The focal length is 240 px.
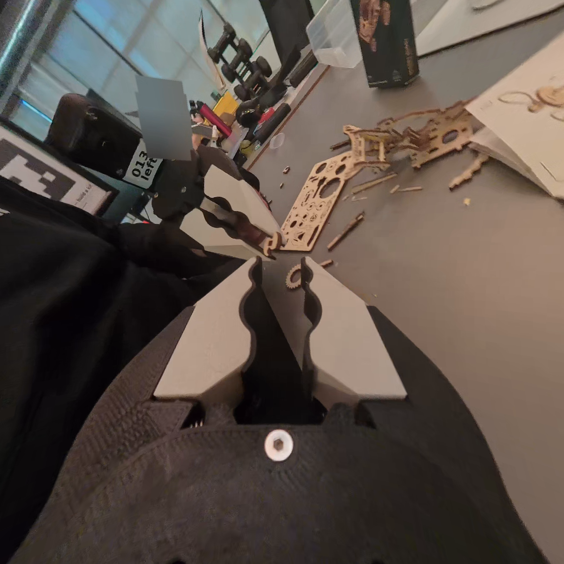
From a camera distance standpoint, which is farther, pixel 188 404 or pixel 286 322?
pixel 286 322

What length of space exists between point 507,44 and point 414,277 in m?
0.267

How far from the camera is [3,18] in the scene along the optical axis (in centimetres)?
268.5

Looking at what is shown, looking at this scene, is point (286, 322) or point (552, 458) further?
point (286, 322)

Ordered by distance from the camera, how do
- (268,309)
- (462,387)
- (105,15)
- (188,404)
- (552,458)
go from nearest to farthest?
(188,404) < (552,458) < (462,387) < (268,309) < (105,15)

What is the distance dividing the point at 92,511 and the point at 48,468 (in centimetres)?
18.4

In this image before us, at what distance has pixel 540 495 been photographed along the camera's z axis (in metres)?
0.099

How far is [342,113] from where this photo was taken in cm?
43.7

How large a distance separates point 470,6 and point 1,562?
2.194 feet

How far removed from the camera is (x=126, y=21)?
353.9 cm

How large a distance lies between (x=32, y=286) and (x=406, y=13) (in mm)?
491

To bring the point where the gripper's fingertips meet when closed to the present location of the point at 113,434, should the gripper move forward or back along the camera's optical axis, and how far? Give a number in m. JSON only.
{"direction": "back", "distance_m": 0.098}

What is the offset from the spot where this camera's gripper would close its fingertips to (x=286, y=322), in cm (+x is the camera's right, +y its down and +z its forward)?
(0.5, 5.9, 10.9)

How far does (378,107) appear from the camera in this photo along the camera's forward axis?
1.158 ft

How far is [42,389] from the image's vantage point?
17.2cm

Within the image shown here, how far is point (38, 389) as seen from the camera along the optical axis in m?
0.171

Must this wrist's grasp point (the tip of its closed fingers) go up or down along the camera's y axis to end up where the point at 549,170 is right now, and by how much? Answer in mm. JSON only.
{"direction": "up", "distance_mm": 54}

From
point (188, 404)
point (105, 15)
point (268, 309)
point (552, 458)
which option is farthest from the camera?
point (105, 15)

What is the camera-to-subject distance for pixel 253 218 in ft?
0.576

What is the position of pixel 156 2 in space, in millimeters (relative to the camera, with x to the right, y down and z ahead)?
(-1880, -4170, 3534)

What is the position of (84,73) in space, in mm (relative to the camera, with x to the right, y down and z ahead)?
(-3054, -3223, 3664)

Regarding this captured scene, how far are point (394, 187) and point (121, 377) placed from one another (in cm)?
27.4

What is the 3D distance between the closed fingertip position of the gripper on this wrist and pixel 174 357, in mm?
95

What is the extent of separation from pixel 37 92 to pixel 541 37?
5.673 m

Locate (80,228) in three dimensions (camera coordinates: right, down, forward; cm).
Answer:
(-25.1, -6.6, 29.5)

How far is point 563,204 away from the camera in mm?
141

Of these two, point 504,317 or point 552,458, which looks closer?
point 552,458
